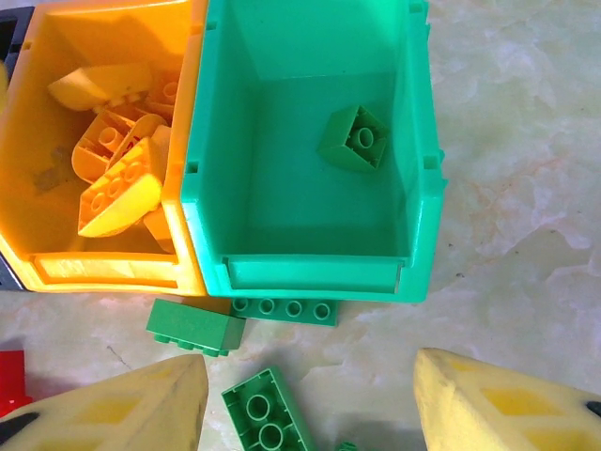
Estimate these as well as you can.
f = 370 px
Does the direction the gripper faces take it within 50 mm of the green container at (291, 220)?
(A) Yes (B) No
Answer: (A) Yes
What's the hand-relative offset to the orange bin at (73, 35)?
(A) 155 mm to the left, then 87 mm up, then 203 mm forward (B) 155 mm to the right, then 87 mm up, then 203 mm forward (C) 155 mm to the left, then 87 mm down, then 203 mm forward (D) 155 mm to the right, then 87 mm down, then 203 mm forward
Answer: (A) 155 mm to the left, then 87 mm up, then 203 mm forward
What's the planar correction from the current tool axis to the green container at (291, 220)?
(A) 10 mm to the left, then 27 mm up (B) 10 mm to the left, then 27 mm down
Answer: (B) 10 mm to the left, then 27 mm down
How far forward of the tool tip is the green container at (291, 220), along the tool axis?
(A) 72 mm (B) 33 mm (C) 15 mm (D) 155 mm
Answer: (D) 155 mm
